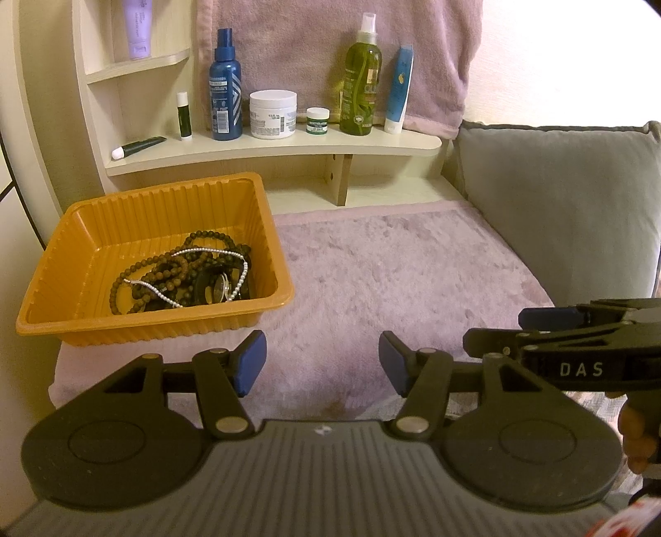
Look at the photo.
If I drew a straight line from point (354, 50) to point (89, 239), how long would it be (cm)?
About 43.3 cm.

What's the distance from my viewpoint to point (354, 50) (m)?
0.339 m, roughly.

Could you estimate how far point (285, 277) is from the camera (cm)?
About 25.3 cm.

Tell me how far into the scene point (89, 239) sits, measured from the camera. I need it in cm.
Depth: 32.5 cm.

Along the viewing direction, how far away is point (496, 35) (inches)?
15.4 in, roughly.

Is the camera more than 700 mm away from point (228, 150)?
no

